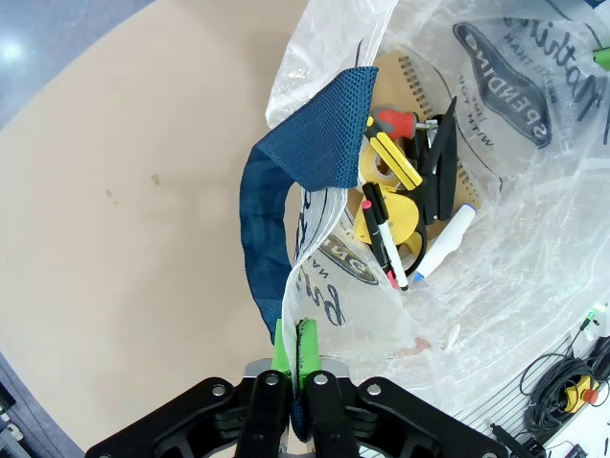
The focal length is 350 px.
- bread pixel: No bread in this image.
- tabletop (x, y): [123, 239]
